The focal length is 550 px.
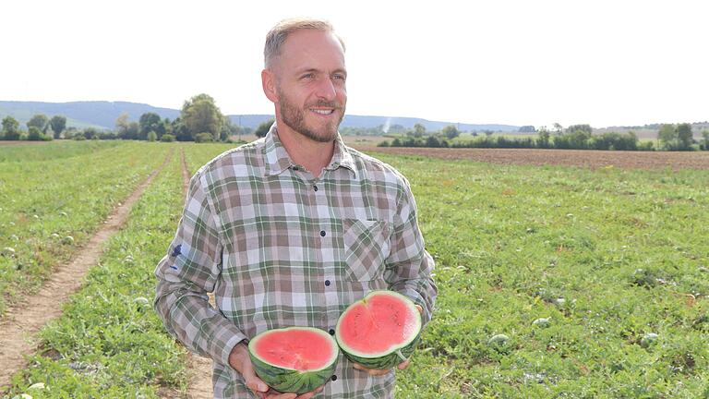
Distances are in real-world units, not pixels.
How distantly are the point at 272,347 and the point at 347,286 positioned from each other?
1.40ft

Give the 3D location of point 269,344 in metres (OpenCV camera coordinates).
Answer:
(-0.32, 0.54, 2.05)

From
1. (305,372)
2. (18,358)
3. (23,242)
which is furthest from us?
(23,242)

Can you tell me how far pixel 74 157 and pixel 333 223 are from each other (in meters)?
45.4

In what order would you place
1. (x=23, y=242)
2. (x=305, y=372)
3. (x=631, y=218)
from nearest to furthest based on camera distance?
1. (x=305, y=372)
2. (x=23, y=242)
3. (x=631, y=218)

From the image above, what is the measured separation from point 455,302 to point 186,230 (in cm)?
553

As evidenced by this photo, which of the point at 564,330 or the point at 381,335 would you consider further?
the point at 564,330

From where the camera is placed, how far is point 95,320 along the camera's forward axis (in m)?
6.38

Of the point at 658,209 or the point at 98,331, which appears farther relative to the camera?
the point at 658,209

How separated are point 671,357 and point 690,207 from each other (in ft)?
37.1

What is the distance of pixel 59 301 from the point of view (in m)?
7.48

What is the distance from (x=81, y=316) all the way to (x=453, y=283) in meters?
4.93

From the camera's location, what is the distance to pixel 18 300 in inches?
291

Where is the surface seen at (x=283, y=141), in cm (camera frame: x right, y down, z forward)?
(-31, -25, 243)

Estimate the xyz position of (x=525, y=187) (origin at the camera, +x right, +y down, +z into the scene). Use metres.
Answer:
(6.51, -0.44, 20.95)

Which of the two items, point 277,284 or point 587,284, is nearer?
point 277,284

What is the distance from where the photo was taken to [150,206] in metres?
14.4

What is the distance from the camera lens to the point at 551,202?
1633cm

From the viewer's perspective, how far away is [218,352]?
2115 mm

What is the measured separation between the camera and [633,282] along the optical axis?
27.2 ft

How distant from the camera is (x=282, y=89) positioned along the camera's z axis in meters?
2.29

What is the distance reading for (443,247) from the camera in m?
10.3

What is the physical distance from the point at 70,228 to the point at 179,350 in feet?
22.1
